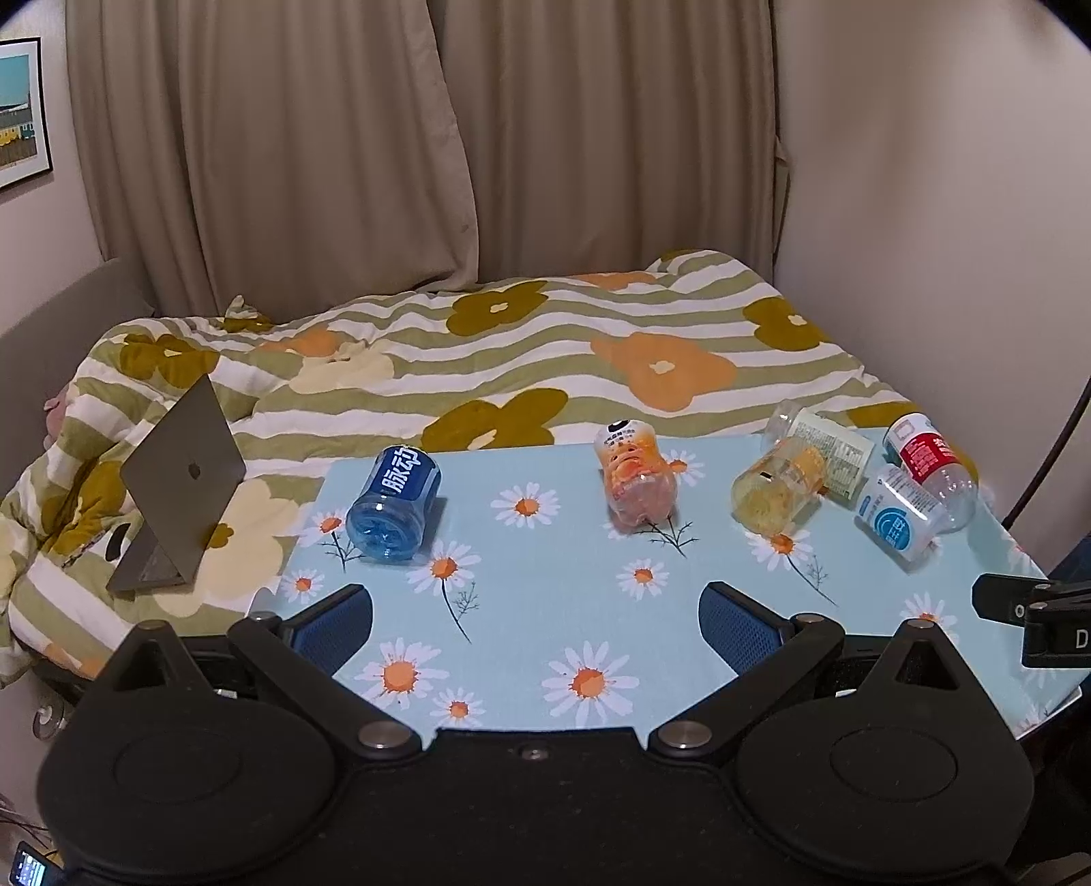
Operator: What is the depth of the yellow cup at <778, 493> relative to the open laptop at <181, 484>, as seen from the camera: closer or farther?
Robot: Closer.
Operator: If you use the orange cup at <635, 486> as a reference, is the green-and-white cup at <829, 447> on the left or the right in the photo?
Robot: Right.
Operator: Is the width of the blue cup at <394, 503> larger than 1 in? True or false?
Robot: True.
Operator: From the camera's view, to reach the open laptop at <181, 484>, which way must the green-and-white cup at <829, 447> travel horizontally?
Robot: Left.
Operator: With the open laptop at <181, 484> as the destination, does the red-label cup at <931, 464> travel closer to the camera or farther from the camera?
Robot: Farther.
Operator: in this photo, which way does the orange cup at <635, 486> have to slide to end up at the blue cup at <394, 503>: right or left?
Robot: Left.
